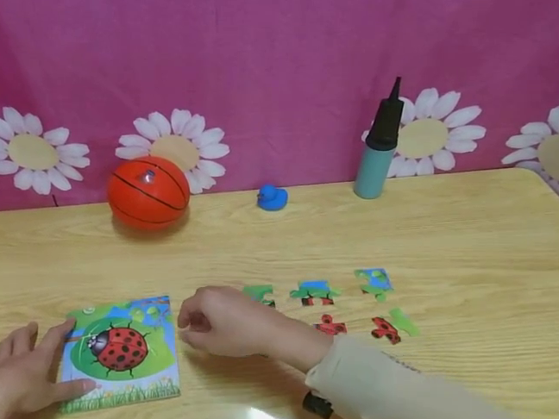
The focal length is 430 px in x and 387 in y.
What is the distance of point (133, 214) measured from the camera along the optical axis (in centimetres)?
64.3

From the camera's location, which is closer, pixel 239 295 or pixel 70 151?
pixel 239 295

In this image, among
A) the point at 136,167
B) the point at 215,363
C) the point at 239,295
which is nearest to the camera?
the point at 239,295

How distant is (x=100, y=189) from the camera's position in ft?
2.344

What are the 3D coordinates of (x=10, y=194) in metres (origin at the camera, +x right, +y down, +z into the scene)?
(-0.460, -0.028, 0.671)

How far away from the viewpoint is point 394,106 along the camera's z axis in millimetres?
638

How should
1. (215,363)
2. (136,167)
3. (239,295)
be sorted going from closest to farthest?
1. (239,295)
2. (215,363)
3. (136,167)

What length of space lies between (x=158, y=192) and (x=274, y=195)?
0.644 ft

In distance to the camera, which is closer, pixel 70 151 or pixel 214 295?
pixel 214 295

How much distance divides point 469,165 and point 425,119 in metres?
0.139

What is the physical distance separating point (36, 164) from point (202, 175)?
27.6cm

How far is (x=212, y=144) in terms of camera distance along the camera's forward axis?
67.7 centimetres

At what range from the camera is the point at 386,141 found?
677mm

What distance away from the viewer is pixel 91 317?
22.37 inches

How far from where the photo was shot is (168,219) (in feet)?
2.136

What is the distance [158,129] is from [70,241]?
253 mm

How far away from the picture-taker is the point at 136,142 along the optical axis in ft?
2.170

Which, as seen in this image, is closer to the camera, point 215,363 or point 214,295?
point 214,295

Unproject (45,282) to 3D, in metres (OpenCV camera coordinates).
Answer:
(-0.352, 0.124, 0.602)

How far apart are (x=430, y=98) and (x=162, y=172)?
42.2 centimetres

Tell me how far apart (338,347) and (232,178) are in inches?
15.81

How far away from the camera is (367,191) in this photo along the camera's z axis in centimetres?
75.5

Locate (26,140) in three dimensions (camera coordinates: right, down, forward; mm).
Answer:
(-393, -120, 610)
